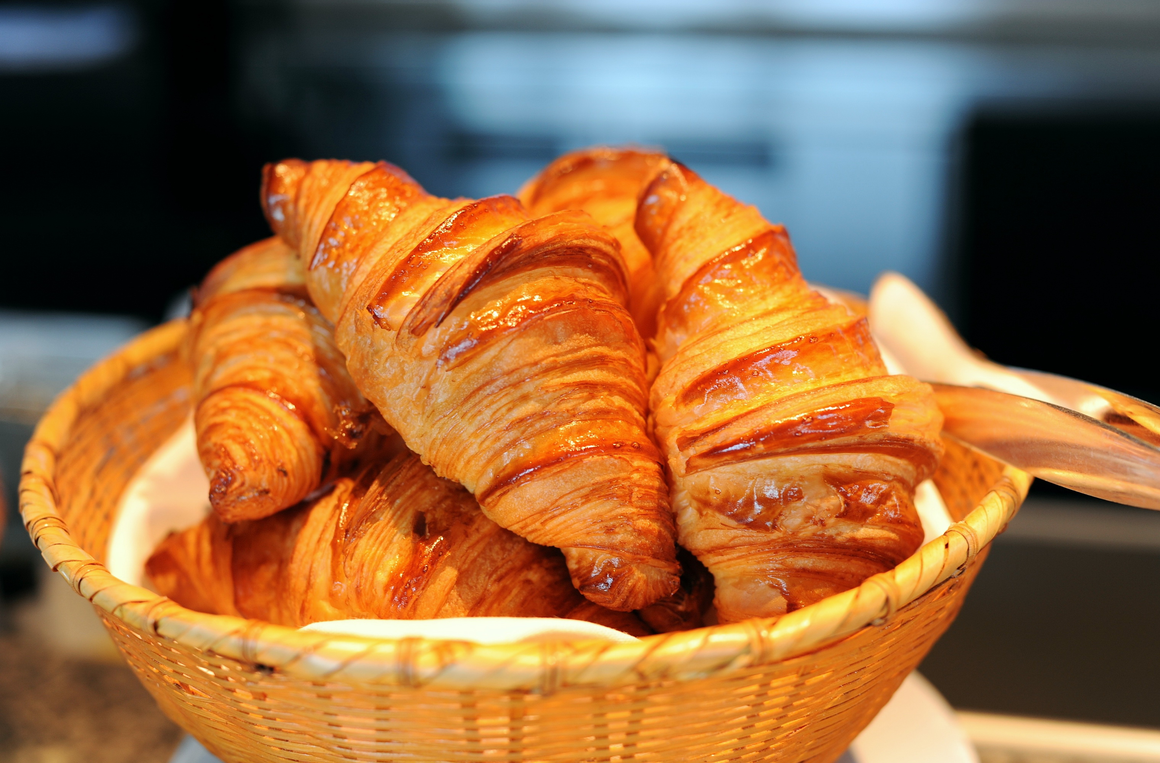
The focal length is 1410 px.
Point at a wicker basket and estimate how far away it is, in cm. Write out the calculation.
Position in the image: (487, 683)
Endpoints: (42, 551), (898, 683)
Apparent size = √((898 − 42)² + (683 − 551)²) = 866 px
True size ≈ 20.8 cm
Depth = focal length × true size / apparent size = 1410 × 20.8 / 866 = 33.9 cm
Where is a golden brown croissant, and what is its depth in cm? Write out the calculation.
Position in the image: (372, 559)
Endpoints: (153, 552), (644, 628)
Apparent size = √((644 − 153)² + (628 − 552)²) = 497 px
True size ≈ 13.8 cm
Depth = focal length × true size / apparent size = 1410 × 13.8 / 497 = 39.2 cm
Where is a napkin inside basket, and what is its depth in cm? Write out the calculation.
Position in the image: (188, 503)
Endpoints: (113, 527), (942, 532)
Apparent size = √((942 − 113)² + (532 − 527)²) = 829 px
True size ≈ 25.8 cm
Depth = focal length × true size / apparent size = 1410 × 25.8 / 829 = 43.9 cm
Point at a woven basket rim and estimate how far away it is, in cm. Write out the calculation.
Position in the image: (458, 653)
Endpoints: (34, 541), (952, 577)
Apparent size = √((952 − 34)² + (577 − 541)²) = 919 px
True size ≈ 21.3 cm
Depth = focal length × true size / apparent size = 1410 × 21.3 / 919 = 32.7 cm
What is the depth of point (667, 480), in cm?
38.6
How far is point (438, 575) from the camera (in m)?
0.382
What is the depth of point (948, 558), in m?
0.349
